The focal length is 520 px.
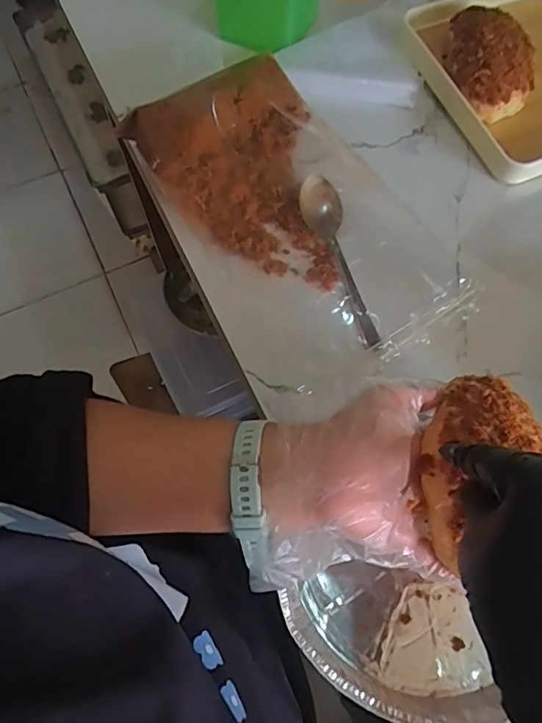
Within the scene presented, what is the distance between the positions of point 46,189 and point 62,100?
2.696ft

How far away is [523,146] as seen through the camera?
51.6 centimetres

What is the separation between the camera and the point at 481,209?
1.641 ft

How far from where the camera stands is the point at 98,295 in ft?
4.900

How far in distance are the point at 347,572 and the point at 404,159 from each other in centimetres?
39.2

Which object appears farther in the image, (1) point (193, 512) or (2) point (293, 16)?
(2) point (293, 16)

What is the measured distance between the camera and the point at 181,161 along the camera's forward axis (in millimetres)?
468

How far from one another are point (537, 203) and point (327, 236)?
21.4cm

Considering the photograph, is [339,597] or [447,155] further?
[447,155]

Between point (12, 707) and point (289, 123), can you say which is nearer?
point (12, 707)

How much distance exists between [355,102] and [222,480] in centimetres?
44.3

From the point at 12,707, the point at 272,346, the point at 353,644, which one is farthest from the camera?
the point at 272,346

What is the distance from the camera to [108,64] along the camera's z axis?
762 mm

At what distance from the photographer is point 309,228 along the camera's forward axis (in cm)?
48.1

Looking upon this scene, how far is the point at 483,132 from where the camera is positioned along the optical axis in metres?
0.505

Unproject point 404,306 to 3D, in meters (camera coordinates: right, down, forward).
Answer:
(0.116, -0.048, 0.453)

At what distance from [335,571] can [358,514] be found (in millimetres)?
146

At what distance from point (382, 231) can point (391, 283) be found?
5.0cm

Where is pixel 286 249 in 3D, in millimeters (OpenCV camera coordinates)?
(15, -104, 482)

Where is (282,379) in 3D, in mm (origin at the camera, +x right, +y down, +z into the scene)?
(9, 15, 431)

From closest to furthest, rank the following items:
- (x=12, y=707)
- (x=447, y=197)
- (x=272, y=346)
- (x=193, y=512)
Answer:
(x=12, y=707) → (x=193, y=512) → (x=272, y=346) → (x=447, y=197)

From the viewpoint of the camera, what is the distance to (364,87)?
0.542 m

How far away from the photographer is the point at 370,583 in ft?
1.229
